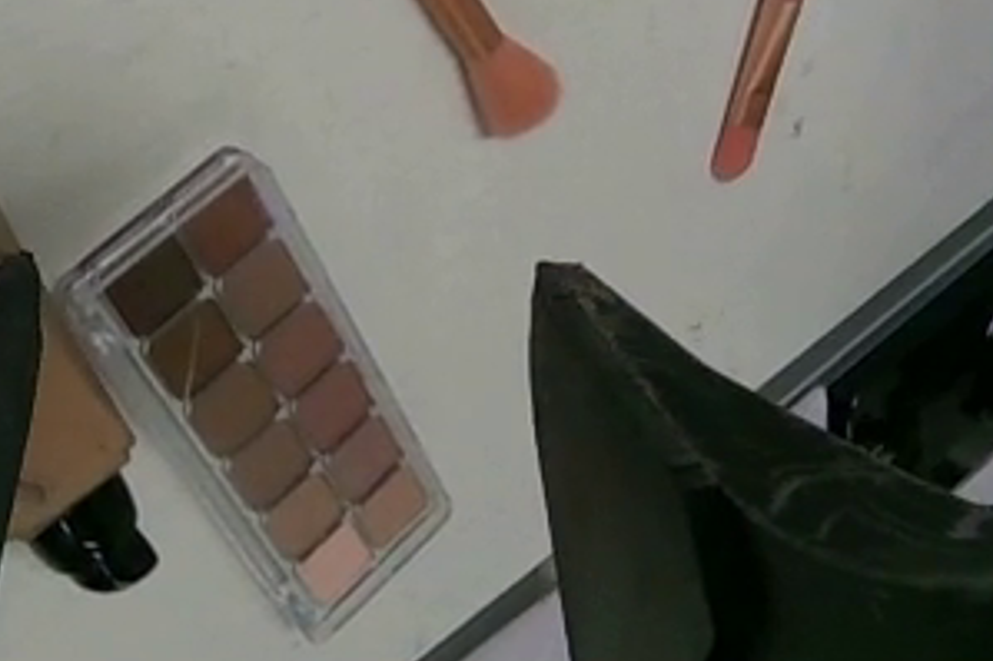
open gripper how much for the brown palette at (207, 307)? 4.9 cm
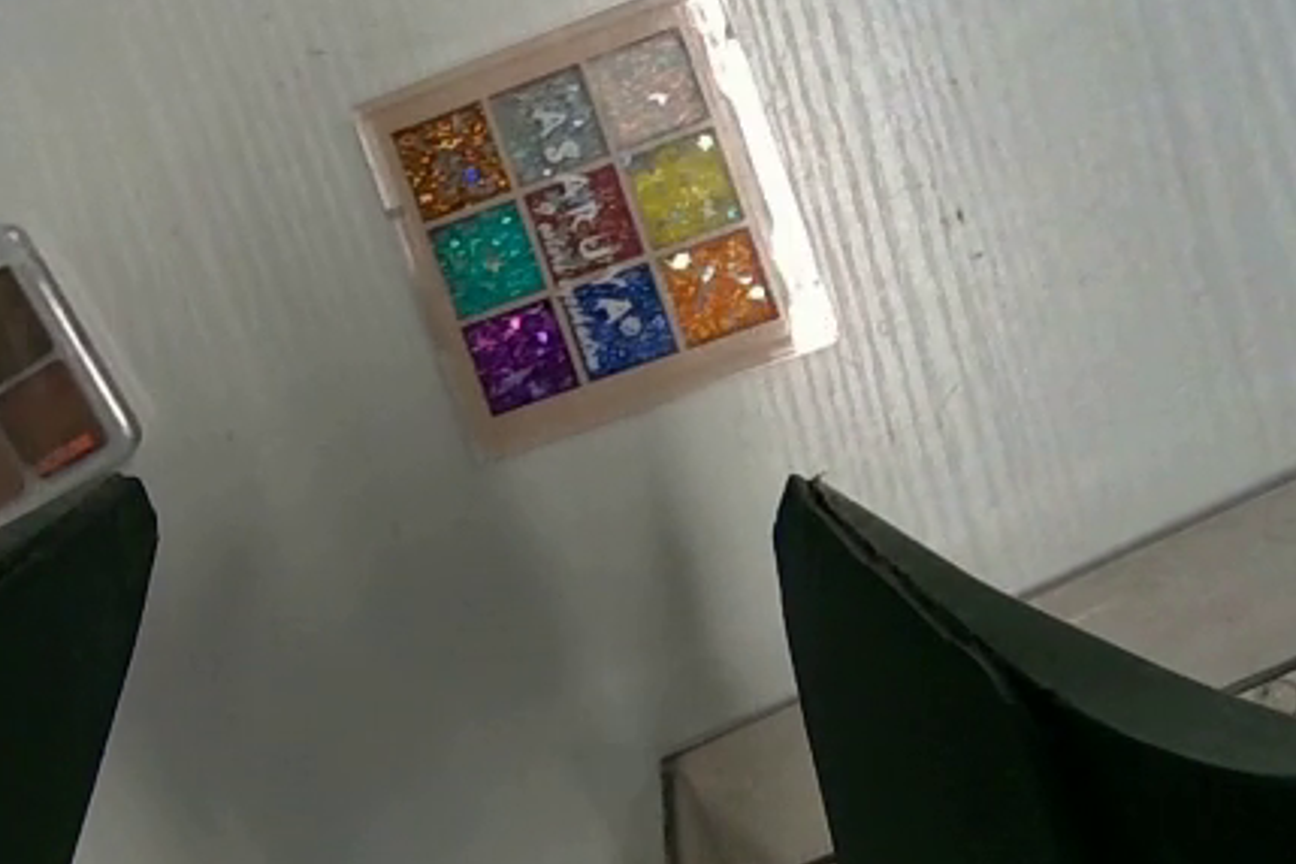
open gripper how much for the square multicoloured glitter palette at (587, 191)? 7.1 cm
